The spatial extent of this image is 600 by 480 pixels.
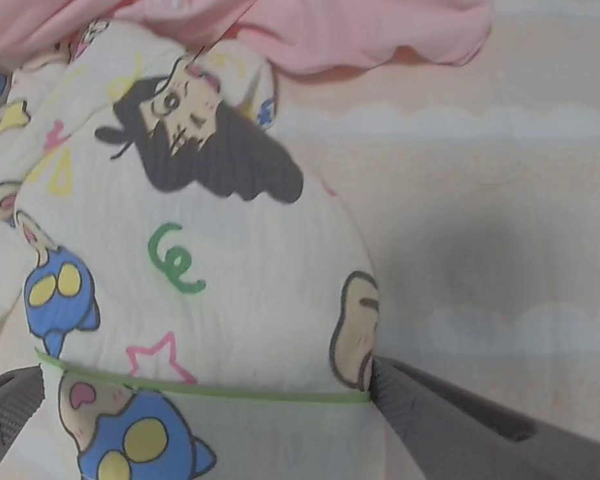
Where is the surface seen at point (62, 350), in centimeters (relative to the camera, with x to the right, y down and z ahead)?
(-7.3, 3.8, 8.8)

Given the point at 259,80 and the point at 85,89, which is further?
the point at 259,80

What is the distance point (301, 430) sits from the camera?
9.3 cm

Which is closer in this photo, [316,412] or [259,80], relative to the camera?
[316,412]

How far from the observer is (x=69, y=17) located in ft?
0.325

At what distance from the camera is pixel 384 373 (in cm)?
9.4

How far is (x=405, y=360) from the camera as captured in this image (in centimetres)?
9.9

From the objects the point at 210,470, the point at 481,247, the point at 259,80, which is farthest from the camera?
the point at 259,80

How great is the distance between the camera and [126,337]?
89 millimetres

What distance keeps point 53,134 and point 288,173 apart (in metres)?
0.084

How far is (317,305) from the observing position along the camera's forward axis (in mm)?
99

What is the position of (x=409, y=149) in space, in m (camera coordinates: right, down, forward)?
(0.041, -0.032, 0.123)

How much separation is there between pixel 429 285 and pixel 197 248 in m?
0.072

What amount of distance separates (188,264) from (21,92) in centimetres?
12.5

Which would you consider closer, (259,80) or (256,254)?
(256,254)

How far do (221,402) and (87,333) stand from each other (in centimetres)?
4.6

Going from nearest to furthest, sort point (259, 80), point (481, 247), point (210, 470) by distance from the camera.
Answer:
point (210, 470) < point (481, 247) < point (259, 80)

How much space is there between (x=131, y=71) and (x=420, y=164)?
0.350 feet

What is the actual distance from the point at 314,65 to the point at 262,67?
0.073ft

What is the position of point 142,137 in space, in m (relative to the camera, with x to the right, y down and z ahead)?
(-0.047, -0.032, 0.092)

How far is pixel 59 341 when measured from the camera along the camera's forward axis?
0.288 feet

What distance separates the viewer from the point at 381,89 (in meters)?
0.134

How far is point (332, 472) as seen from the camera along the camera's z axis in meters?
0.090
